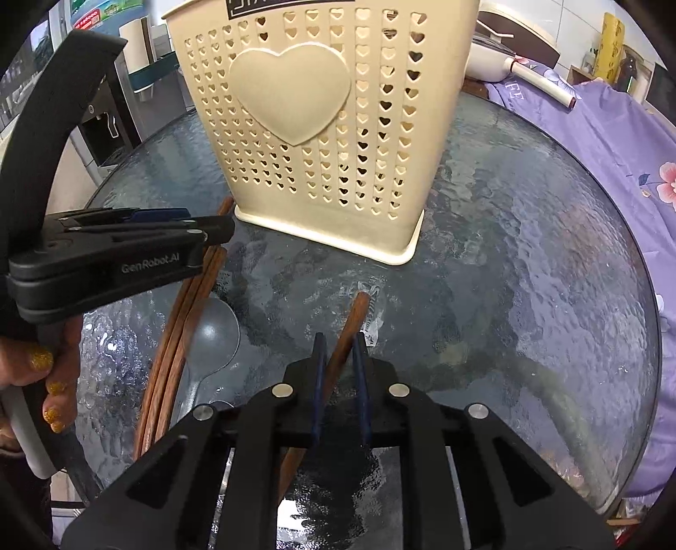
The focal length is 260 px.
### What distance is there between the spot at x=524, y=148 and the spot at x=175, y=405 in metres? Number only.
0.470

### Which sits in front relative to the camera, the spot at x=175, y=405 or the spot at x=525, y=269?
spot at x=175, y=405

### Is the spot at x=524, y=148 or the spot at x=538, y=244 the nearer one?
spot at x=538, y=244

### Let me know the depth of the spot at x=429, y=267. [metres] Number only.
0.162

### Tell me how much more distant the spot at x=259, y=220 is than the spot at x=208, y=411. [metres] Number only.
0.116

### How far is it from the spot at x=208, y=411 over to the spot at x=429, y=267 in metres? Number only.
0.147

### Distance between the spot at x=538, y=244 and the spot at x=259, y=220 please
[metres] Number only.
0.229

